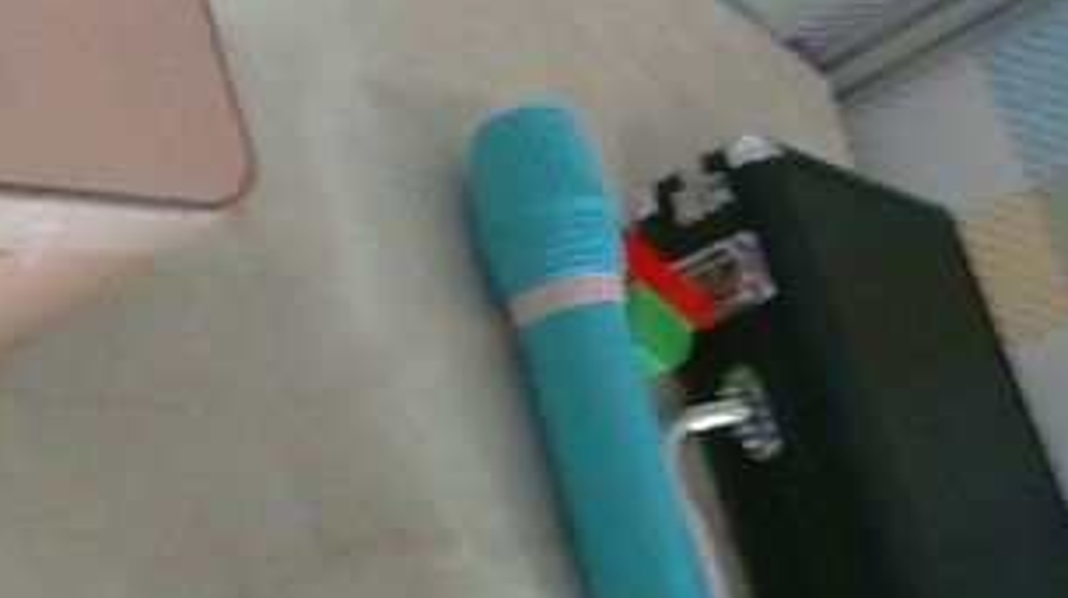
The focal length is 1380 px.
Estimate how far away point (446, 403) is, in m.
0.410
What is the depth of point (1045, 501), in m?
0.590
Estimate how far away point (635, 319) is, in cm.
45.5
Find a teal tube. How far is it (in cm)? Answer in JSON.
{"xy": [604, 452], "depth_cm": 41.7}
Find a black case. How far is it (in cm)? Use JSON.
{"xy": [947, 487], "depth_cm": 50.9}
